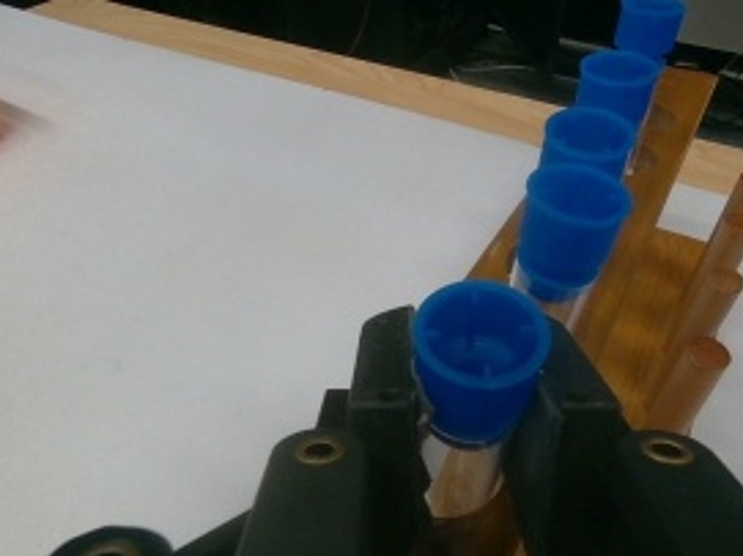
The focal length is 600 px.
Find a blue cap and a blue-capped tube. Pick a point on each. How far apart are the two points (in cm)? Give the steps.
Blue cap: at (478, 324), depth ~ 8.7 cm
Blue-capped tube: at (577, 198), depth ~ 8.0 cm
Gap across the image ~ 2.1 cm
Depth gap = 8.7 - 8.0 = 0.7 cm
Straight-line distance = sqrt(gap across the image**2 + depth gap**2) = sqrt(2.1**2 + 0.7**2) = 2.2 cm
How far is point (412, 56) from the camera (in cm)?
168.7
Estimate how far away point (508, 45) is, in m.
2.02
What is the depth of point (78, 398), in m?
0.22
